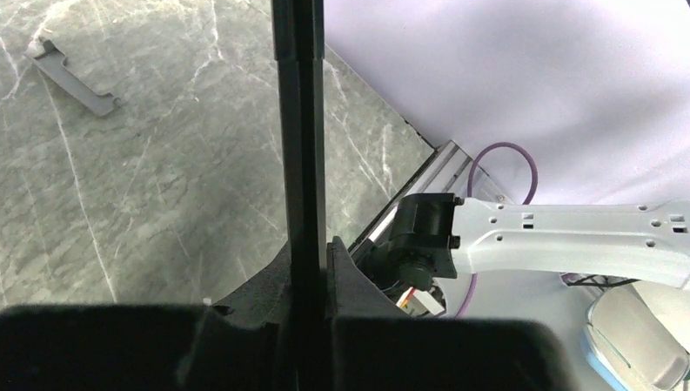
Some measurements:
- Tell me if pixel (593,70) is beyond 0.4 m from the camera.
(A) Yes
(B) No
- A
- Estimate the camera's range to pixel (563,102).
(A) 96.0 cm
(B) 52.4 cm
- B
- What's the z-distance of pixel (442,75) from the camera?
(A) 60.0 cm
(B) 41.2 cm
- A
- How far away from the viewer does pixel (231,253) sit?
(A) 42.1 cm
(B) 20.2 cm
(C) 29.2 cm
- A
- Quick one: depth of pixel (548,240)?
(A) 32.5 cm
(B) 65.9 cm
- A
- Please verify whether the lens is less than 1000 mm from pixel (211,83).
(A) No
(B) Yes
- B
